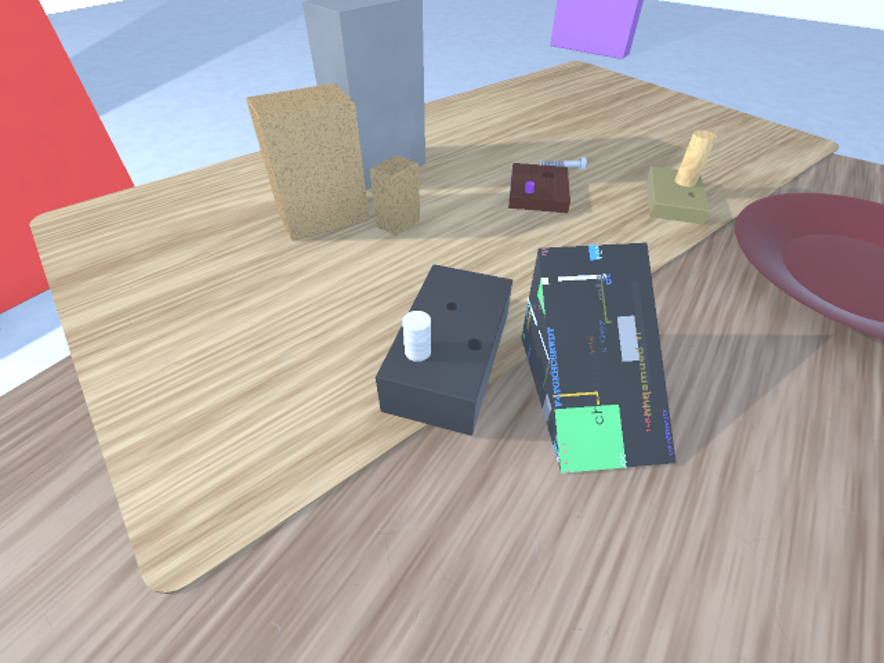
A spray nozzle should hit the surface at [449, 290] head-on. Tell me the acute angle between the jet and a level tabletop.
90 deg
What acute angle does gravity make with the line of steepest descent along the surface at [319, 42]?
0 deg
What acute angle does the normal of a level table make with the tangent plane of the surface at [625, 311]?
53 deg
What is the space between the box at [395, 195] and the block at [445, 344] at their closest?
0.080 m
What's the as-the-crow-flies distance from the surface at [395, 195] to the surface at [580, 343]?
0.184 m
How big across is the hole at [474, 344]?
0.009 m
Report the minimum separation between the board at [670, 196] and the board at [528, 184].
0.068 m
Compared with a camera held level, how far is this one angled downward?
46 deg
